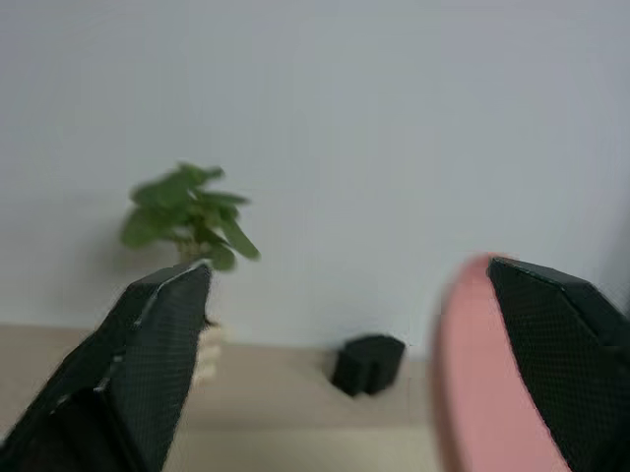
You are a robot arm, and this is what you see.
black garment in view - no
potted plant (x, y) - (x=187, y=211)
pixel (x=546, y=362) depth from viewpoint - 3.0 inches
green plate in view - no
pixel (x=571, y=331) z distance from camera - 2.7 inches
